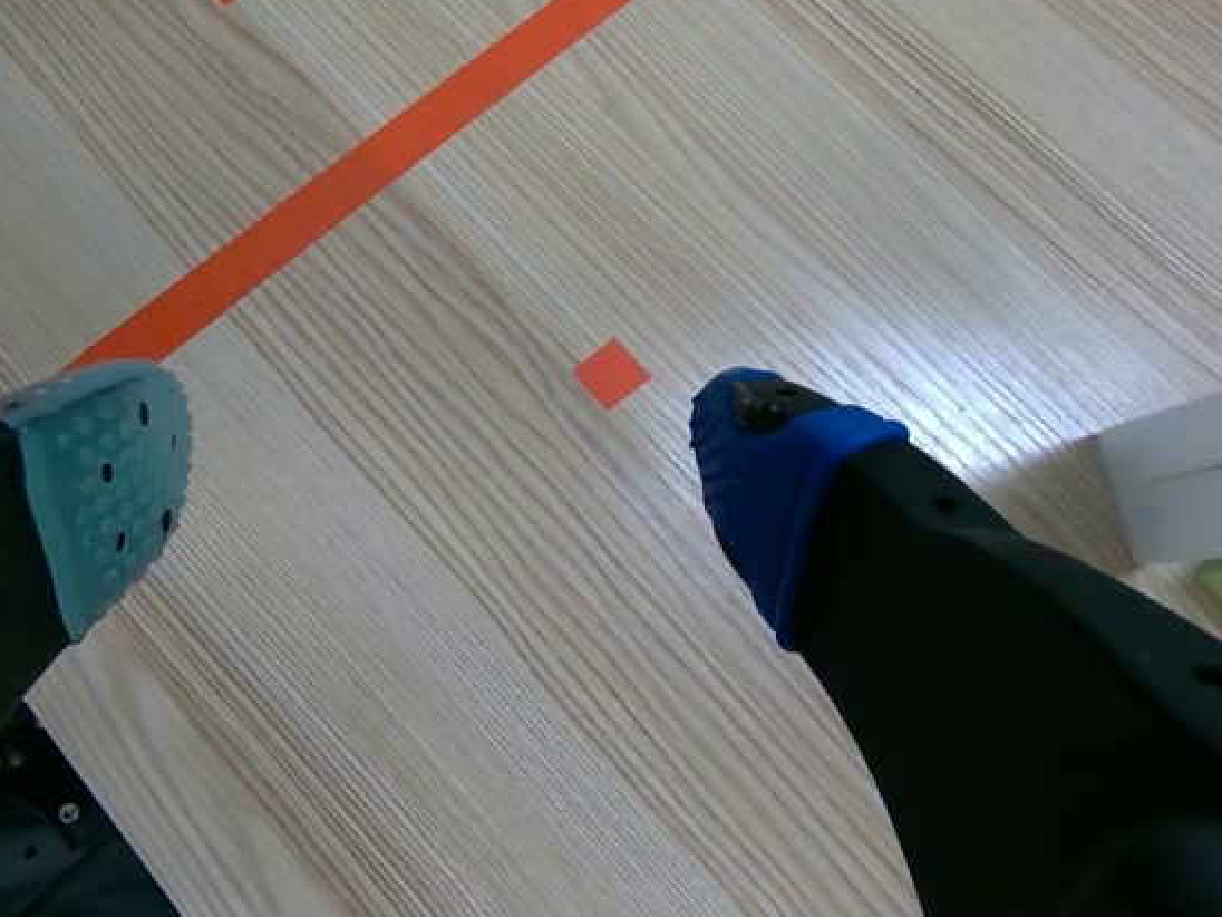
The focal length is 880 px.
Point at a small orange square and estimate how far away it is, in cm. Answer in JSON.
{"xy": [609, 371], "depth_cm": 30.7}
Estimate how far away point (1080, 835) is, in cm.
6.7
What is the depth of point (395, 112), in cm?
33.1
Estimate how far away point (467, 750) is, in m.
0.27
